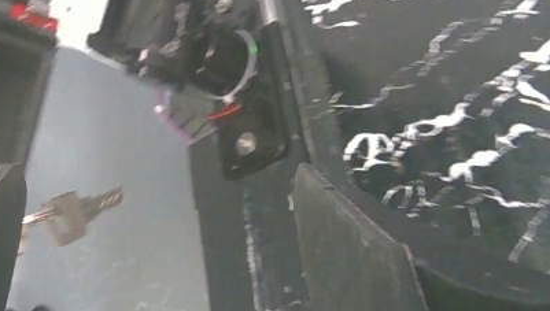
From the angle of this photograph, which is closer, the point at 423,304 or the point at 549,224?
the point at 423,304

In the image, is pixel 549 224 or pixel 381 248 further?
pixel 549 224

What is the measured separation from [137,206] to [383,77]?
0.955ft

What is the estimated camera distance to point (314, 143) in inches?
18.58

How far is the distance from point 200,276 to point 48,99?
42.0 cm

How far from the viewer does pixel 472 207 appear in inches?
15.00

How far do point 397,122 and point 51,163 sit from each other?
0.50 meters

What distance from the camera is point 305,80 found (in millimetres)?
491

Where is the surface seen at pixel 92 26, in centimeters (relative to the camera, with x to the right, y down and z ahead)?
(-14.2, -10.0, 44.1)

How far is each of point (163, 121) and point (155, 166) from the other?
0.156 feet

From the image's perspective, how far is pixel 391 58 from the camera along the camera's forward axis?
0.44 metres

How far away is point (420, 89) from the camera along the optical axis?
0.42 meters

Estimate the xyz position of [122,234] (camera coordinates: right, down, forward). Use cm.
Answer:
(-15.8, 8.3, 60.8)

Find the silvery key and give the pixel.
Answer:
(74,211)

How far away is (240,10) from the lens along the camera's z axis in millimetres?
559

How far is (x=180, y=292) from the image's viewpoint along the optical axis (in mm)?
531

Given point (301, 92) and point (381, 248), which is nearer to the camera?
point (381, 248)

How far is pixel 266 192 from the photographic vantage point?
1.611ft
